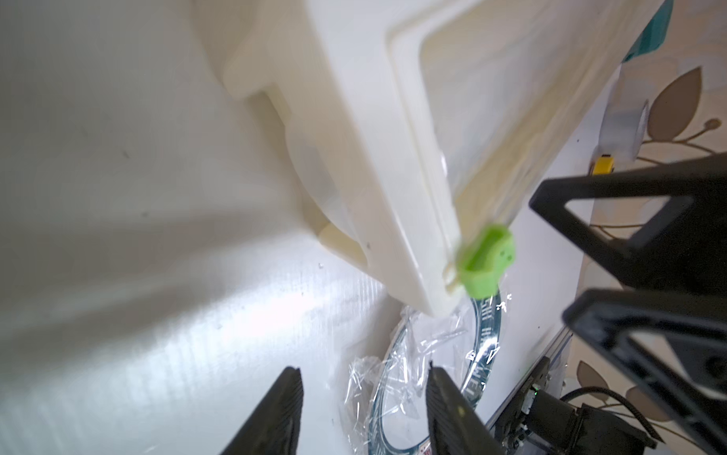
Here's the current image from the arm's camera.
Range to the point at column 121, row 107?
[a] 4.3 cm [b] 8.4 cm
b
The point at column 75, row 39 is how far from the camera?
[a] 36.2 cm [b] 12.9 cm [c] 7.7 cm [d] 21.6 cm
c
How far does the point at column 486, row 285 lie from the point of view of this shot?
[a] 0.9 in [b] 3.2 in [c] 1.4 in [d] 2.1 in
b
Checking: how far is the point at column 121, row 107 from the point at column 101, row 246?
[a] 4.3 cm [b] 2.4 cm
a
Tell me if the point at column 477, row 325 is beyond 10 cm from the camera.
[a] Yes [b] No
a
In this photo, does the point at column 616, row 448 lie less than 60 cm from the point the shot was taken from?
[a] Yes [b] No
a
